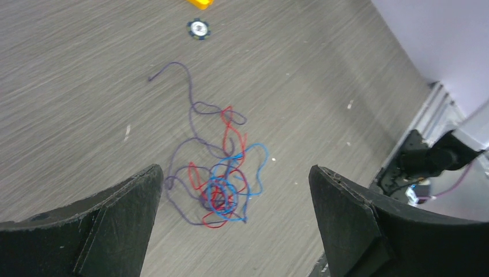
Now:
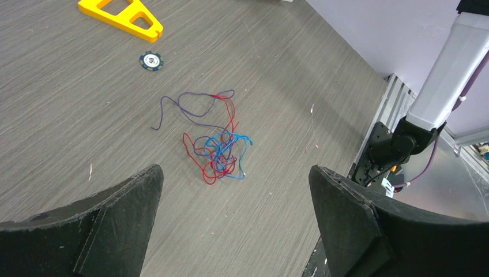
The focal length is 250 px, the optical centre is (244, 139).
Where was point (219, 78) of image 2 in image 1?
[263, 57]
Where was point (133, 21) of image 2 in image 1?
out of view
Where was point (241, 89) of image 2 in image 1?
[283, 73]
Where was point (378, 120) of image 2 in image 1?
[414, 127]
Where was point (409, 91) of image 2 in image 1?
[452, 102]
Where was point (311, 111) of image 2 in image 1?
[348, 106]
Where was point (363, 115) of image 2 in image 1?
[399, 120]
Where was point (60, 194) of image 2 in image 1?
[97, 150]
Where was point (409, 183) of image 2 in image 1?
[434, 197]
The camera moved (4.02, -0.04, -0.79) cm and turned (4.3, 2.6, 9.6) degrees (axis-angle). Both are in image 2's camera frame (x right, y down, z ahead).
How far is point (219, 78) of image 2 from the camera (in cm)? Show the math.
Same point in image 1: (263, 57)
Lens distortion: small
Without the rotation = (263, 57) rotated by (-4.3, -2.6, -9.6) degrees = (239, 76)
Disparity in x = 239 - 219 = 20 px
Pixels from centre = 239 - 244 = -5 px
Depth = (focal length * move right - pixels from centre * move ahead) / disparity = (250 * 4.02 - (-5) * (-0.79)) / 20 = (1005 - 3.95) / 20 = 1001.05 / 20 = 50.1 cm
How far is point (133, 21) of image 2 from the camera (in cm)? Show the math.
Same point in image 1: out of view, so can't triangulate
Estimated depth: about 45.4 cm
